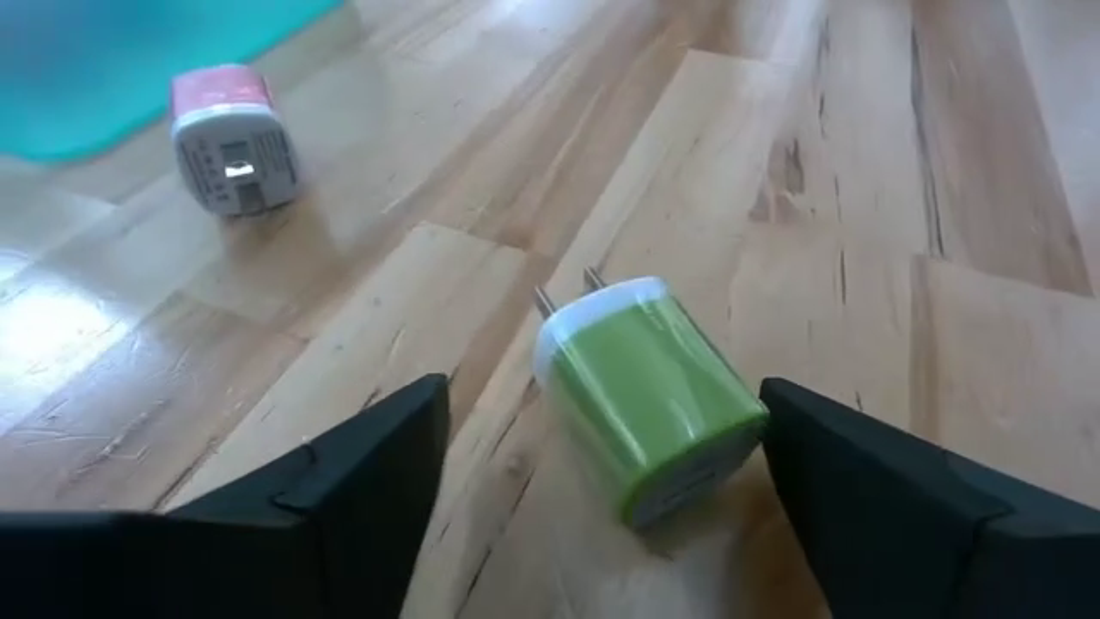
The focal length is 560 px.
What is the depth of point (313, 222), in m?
0.164
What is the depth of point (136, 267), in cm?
15.2
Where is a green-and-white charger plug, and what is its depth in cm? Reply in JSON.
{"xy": [652, 418], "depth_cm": 8.7}
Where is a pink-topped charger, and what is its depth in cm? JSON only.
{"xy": [232, 141], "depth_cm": 14.9}
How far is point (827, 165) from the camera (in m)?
0.184
